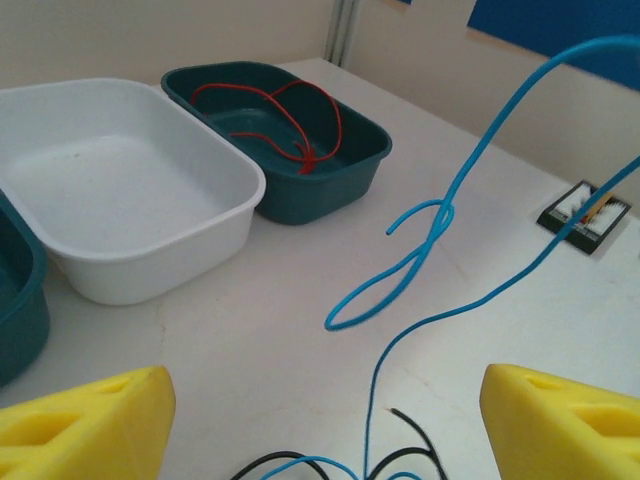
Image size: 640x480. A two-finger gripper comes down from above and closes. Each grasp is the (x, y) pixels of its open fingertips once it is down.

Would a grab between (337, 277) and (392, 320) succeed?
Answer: No

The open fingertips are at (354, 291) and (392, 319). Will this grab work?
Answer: No

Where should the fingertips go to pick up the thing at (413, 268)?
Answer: [[413, 231], [444, 249]]

